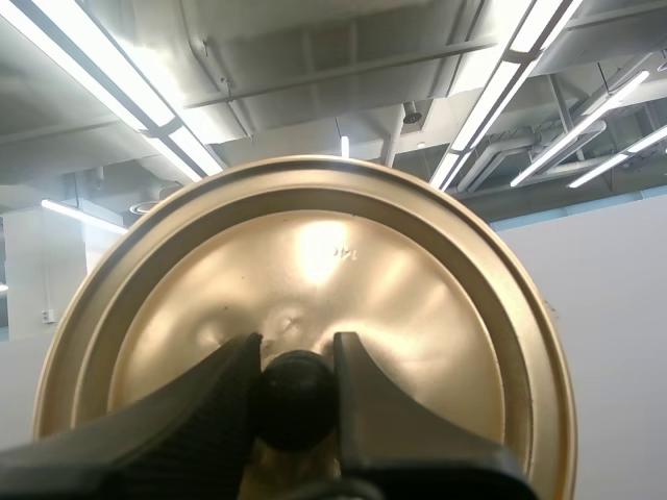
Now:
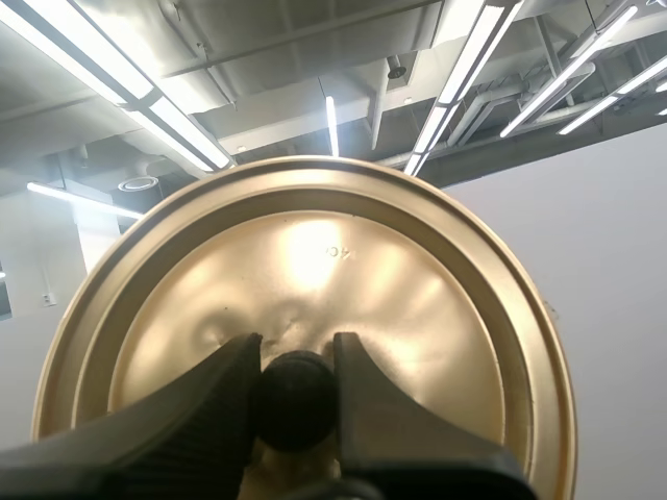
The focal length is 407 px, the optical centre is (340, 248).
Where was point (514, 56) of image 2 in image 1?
[526, 110]
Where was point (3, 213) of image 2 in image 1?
[15, 227]
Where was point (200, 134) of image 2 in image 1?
[215, 163]
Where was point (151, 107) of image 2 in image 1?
[170, 135]
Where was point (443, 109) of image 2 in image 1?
[455, 156]
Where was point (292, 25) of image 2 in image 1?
[314, 67]
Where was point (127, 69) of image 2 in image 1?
[151, 98]
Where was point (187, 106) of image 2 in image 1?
[205, 137]
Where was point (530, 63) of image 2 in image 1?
[543, 117]
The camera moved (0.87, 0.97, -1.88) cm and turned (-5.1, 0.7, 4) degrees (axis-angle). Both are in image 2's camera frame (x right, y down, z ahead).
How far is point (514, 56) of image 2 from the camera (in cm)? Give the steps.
Same point in image 1: (526, 110)
Lens distortion: small
Corrected for the turn = (526, 110) rotated by (5.1, -0.7, -4) degrees = (515, 56)
Disparity in x = 515 - 514 = 1 px, too small to triangulate
Estimated depth ≈ 341.6 cm
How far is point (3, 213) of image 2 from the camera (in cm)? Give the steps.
Same point in image 1: (15, 227)
Lens distortion: small
Corrected for the turn = (15, 227) rotated by (5.1, -0.7, -4) degrees = (3, 213)
Disparity in x = 3 - 3 = 0 px, too small to triangulate
Estimated depth ≈ 341.3 cm
